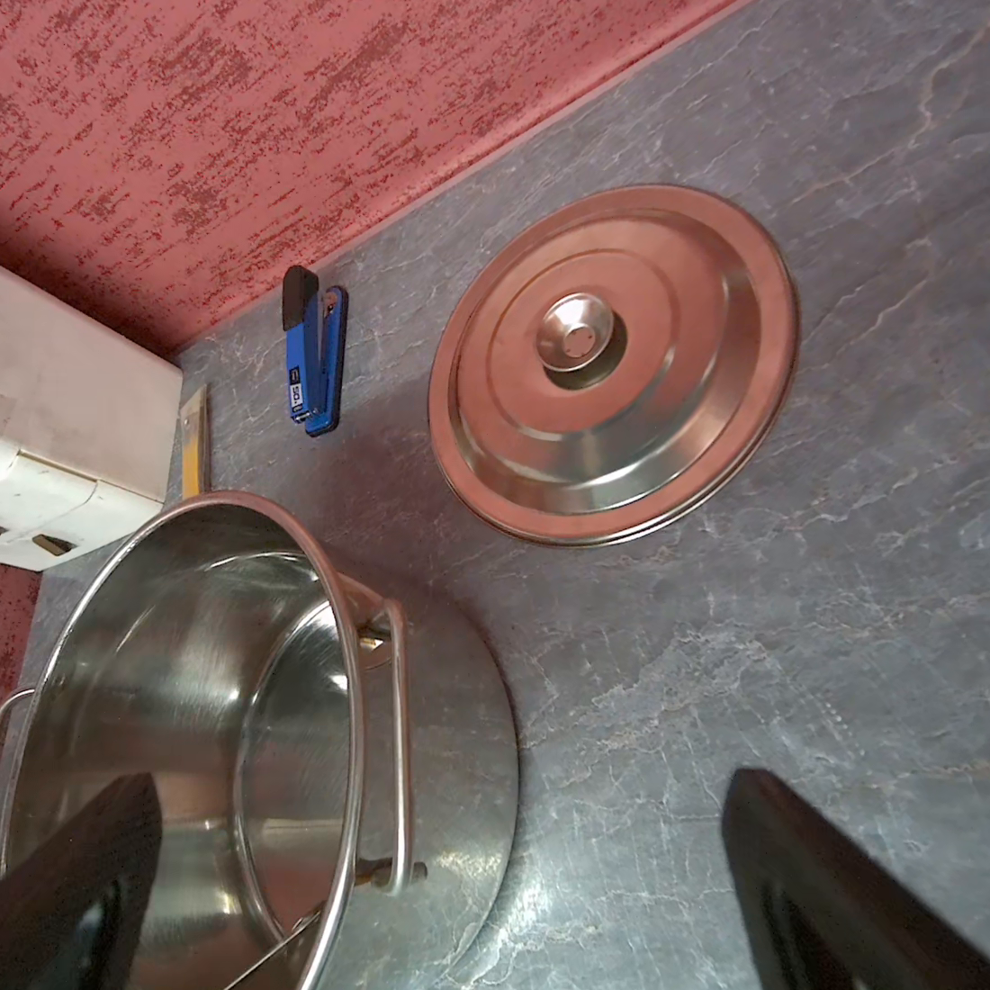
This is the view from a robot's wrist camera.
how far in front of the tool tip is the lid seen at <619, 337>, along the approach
33.6 cm
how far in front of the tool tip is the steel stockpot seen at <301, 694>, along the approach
28.2 cm
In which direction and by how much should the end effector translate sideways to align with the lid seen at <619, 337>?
12.2 cm right
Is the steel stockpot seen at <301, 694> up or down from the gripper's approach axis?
down
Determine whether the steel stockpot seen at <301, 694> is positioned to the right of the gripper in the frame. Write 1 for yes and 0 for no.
0
